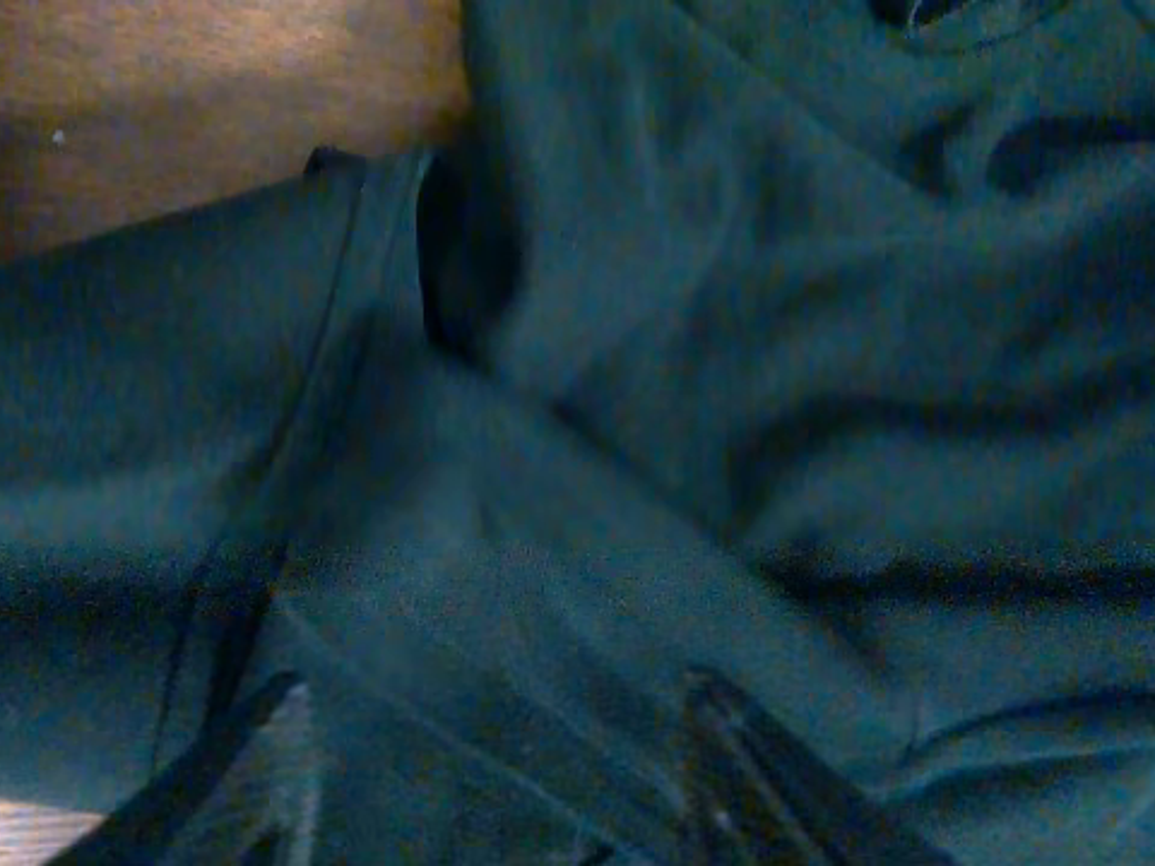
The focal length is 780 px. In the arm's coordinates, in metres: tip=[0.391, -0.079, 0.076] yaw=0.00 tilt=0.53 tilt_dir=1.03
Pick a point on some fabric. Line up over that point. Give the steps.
Fabric: pixel (737, 376)
Where the gripper would land: (401, 592)
Error right in the picture ≈ 0.089 m
Error up in the picture ≈ 0.048 m
Picture right, in the arm's axes = (cos(yaw), sin(yaw)) = (cos(0.00), sin(0.00)) = (1.000, 0.000)
Picture up, in the arm's axes = (-sin(yaw), cos(yaw)) = (0.000, 1.000)
Move = error right · picture right + error up · picture up = 0.089 · (1.000, 0.000) + 0.048 · (0.000, 1.000) = (0.089, 0.048) m
Target = tip + move = (0.391, -0.079) + (0.089, 0.048) = (0.480, -0.031) m
Distance to move = √(0.089² + 0.048²) = 0.101 m
Lined up before the move (within 0.02 m)? 0.101 ≥ 0.02, so no
